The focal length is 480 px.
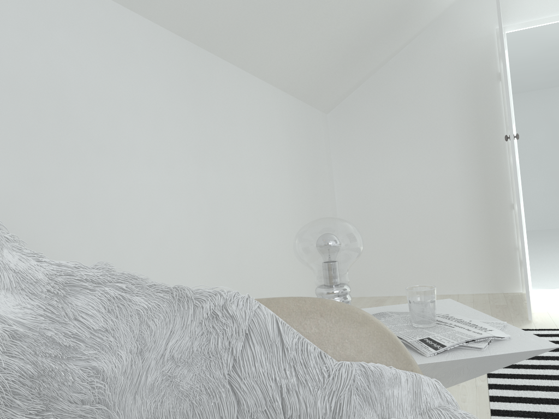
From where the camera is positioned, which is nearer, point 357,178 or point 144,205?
point 144,205

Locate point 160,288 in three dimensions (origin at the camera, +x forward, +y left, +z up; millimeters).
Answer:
(771, 190, -126)

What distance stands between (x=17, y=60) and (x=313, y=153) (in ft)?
8.68

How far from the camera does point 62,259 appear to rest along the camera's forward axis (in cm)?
139

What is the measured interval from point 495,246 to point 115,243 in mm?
3156

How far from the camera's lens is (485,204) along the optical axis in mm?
3833

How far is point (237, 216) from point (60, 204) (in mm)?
1132

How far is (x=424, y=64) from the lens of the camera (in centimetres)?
396

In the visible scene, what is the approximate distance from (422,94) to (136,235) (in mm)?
3009

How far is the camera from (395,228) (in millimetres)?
4096

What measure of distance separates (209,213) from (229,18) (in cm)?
89

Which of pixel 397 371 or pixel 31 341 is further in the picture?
pixel 397 371

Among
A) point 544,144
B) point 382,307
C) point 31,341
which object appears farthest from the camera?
point 544,144

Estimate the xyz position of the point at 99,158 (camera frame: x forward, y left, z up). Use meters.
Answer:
(1.57, 0.59, 0.17)

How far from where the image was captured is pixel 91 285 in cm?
71

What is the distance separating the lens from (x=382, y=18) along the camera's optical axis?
3242 mm

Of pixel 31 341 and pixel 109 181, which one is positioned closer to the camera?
pixel 31 341

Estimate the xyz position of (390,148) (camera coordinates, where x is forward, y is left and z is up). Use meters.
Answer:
(4.09, -0.93, 0.51)

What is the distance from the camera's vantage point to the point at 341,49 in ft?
10.7

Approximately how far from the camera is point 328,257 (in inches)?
46.3

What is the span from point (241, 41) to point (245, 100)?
1.13 ft

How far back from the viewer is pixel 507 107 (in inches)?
115

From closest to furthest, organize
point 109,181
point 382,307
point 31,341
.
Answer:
point 31,341 → point 382,307 → point 109,181
